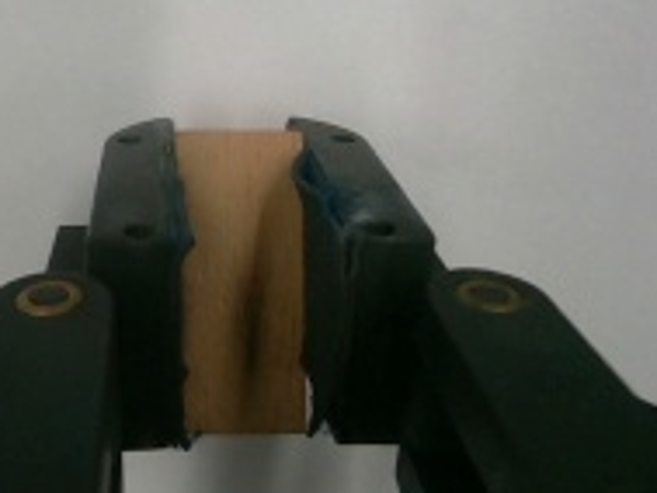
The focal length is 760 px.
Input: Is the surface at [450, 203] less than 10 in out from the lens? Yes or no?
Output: Yes.
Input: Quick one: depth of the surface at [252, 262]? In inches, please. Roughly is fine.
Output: 4
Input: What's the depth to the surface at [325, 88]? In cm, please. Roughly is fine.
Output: 11
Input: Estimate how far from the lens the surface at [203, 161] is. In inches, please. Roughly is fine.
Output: 4
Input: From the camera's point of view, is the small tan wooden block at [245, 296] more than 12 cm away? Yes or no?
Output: No.
